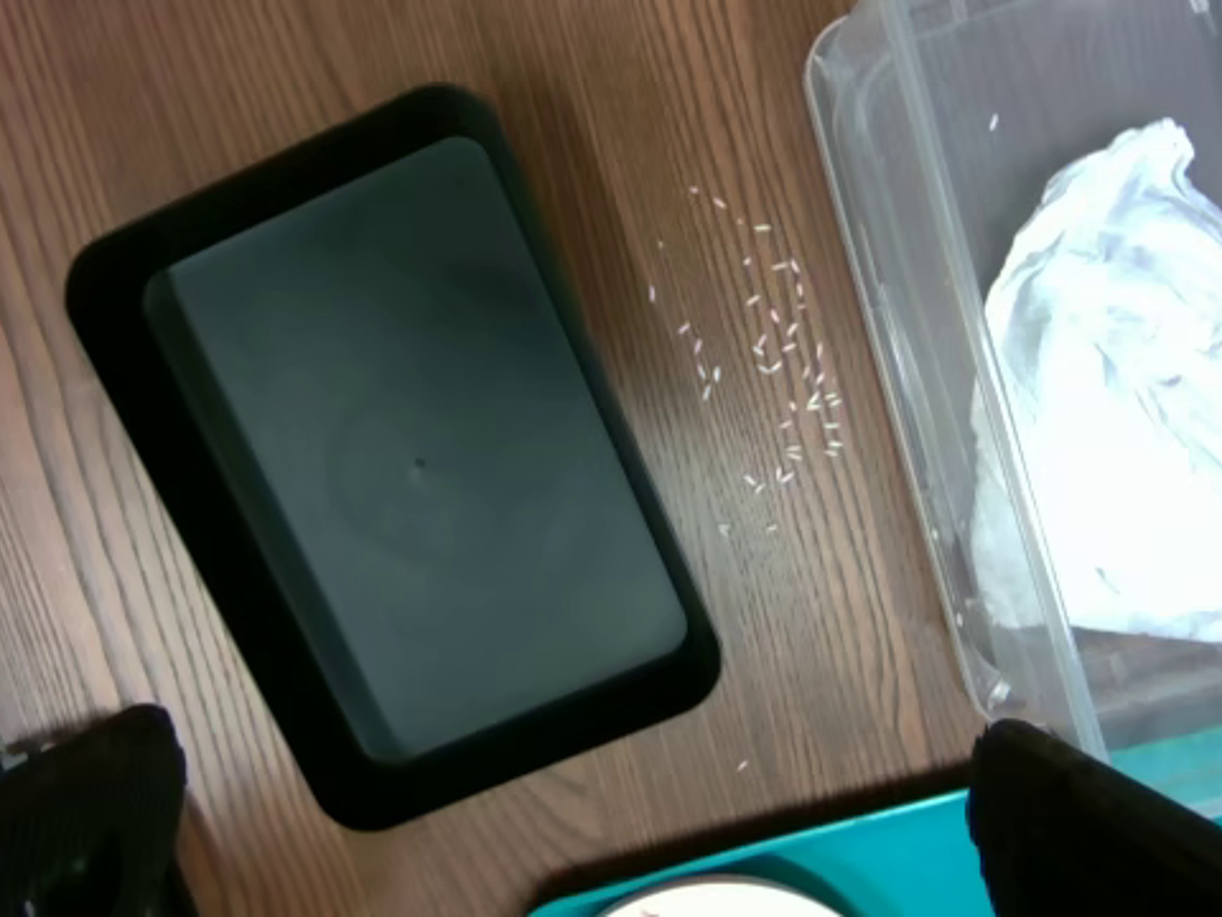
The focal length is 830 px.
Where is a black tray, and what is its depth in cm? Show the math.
Position in the image: (327, 319)
Endpoints: (259, 165), (533, 768)
Apparent span = √((533 − 259)² + (768 − 165)²) = 662 px
Physical span ≈ 28.6 cm
Distance from the camera = focal length × physical span ÷ apparent span = 830 × 28.6 ÷ 662 = 35.9 cm
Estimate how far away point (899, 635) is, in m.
0.382
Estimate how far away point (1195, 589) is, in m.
0.345
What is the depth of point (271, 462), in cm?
37.5
